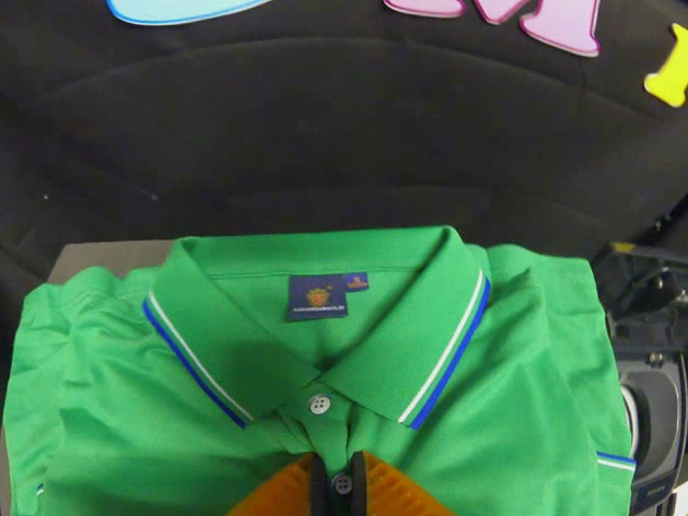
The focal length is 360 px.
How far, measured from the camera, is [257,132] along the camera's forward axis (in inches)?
22.07

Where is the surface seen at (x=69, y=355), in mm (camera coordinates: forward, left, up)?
(148, 152, -54)

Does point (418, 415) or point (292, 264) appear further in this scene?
point (292, 264)

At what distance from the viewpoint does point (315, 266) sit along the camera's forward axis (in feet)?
0.614

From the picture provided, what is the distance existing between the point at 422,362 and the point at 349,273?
0.065m

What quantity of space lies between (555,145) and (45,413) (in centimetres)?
81.8

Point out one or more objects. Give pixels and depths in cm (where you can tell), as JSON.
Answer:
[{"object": "small dark washing machine", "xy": [661, 433]}, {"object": "folded green polo shirt", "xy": [125, 433], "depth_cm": 12.2}, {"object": "small grey table", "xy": [93, 260]}]

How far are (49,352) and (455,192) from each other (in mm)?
708

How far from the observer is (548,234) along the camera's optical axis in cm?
80.3

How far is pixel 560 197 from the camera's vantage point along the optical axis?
0.700 m

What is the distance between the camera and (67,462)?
0.104 meters

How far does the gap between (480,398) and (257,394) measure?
0.098 meters

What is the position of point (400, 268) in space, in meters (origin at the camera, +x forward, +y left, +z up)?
(0.188, -0.030, -0.006)

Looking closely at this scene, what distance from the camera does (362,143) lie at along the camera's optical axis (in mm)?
599

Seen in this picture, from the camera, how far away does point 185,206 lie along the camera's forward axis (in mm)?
680

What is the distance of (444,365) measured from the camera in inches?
5.77

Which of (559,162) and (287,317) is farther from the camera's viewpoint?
(559,162)

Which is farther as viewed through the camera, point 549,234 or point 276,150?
point 549,234
